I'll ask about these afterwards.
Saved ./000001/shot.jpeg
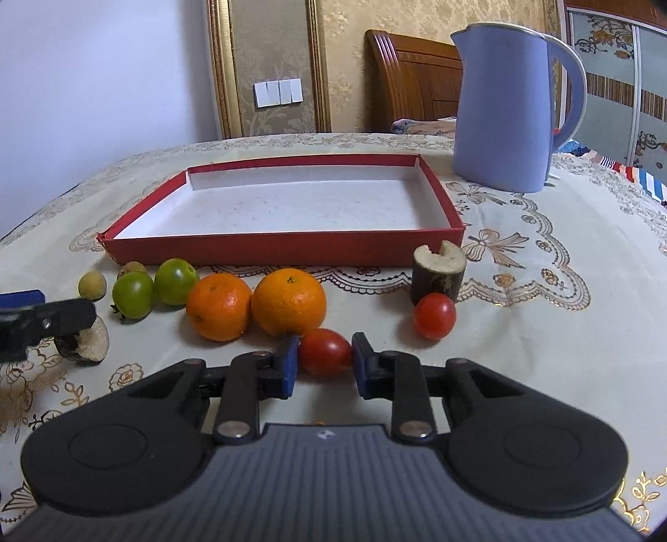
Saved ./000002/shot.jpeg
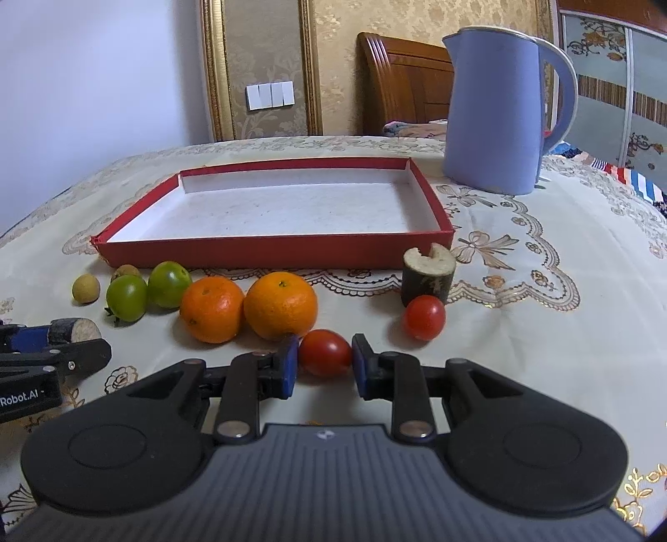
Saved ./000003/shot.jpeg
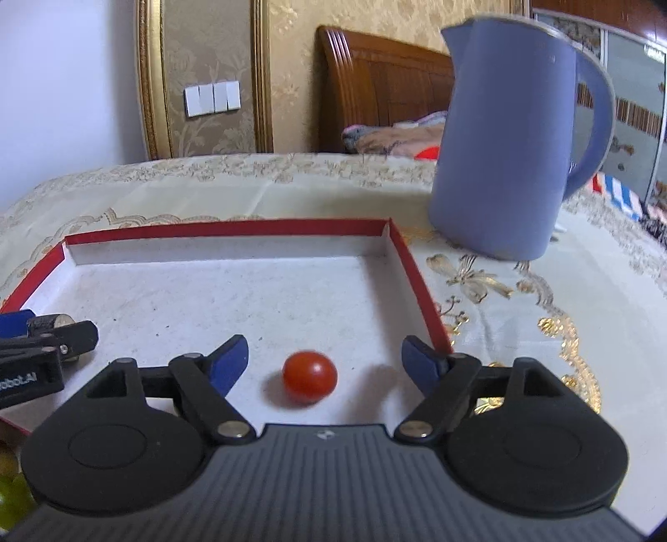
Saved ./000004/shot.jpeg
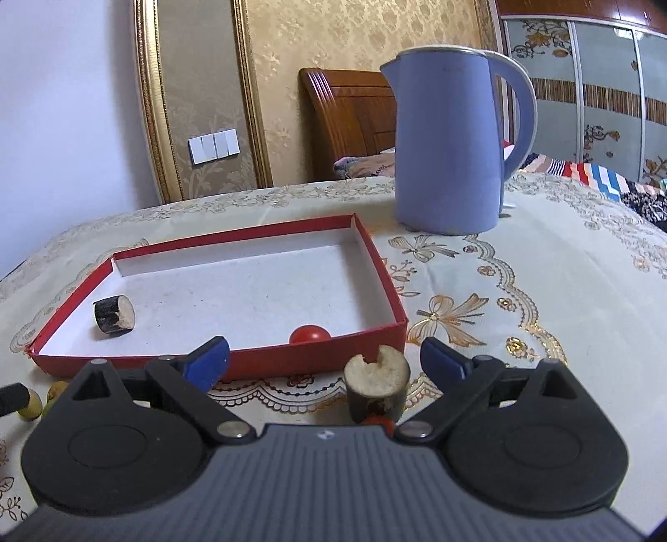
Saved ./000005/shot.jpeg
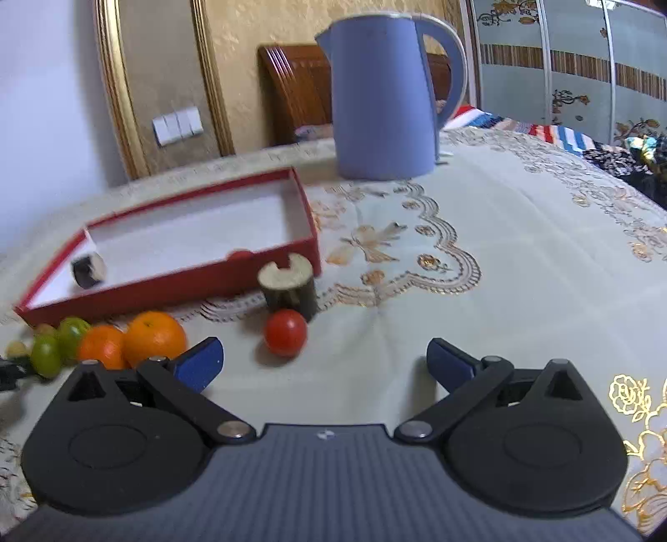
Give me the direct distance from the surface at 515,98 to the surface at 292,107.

about 2.876 m

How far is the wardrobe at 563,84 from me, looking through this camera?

about 2.051 m

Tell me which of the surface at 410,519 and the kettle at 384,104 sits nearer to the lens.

the surface at 410,519

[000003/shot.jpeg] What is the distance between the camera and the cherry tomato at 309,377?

about 0.127 m

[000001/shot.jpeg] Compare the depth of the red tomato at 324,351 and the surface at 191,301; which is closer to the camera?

the red tomato at 324,351

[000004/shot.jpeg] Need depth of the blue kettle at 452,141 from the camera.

about 0.316 m

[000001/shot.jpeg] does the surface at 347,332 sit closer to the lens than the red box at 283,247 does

yes

